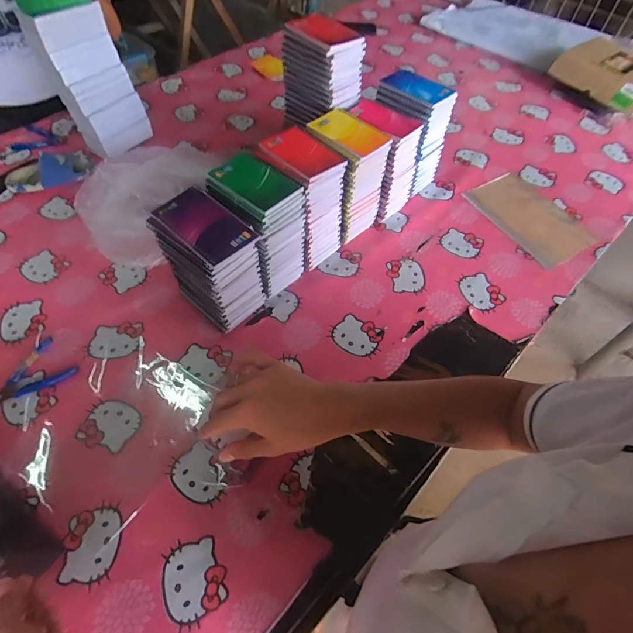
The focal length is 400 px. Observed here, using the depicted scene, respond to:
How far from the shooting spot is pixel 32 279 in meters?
0.745

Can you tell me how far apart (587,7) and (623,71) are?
91.2 centimetres

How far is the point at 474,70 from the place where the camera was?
1.386m

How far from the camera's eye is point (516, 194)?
0.959 metres

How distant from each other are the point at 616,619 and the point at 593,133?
1408 mm

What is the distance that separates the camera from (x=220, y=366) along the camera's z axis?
64.9cm

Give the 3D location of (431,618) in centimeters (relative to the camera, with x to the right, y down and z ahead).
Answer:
(7.1, 18.7, 24.6)

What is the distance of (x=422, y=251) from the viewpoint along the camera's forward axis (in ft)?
2.674

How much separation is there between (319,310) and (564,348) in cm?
163.6

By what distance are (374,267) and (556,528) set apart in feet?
1.993

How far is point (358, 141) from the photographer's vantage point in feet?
2.364

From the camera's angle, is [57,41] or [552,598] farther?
[57,41]

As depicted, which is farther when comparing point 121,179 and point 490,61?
point 490,61

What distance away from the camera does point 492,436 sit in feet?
1.386

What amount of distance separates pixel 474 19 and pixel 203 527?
1.992 meters

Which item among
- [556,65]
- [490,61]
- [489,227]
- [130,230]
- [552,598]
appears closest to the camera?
[552,598]

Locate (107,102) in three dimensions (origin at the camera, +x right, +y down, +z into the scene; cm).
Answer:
(-46.4, -47.5, 88.4)

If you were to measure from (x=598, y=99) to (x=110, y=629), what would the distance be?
1.768m

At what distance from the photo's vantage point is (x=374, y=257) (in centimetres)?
80.0

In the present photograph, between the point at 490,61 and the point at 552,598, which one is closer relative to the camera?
the point at 552,598

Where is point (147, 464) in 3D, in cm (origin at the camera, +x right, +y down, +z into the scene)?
(-23.9, 20.8, 56.1)

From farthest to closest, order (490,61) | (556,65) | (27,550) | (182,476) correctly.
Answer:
(490,61) > (556,65) > (182,476) > (27,550)

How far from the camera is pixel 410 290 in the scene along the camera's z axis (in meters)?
0.758
